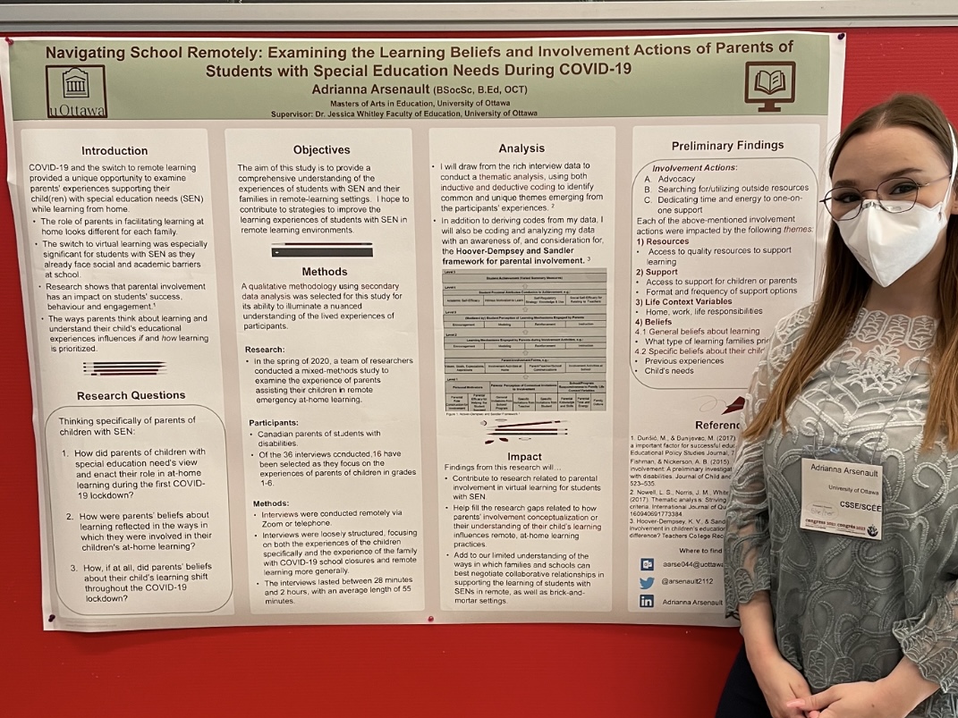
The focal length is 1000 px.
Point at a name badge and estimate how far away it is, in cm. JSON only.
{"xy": [842, 498], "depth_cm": 116.6}
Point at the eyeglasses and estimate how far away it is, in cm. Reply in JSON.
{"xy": [884, 195], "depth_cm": 117.4}
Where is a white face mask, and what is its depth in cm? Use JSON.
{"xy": [896, 233], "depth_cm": 116.1}
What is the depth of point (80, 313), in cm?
145.9
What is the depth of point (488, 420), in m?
1.477
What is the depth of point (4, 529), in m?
1.515
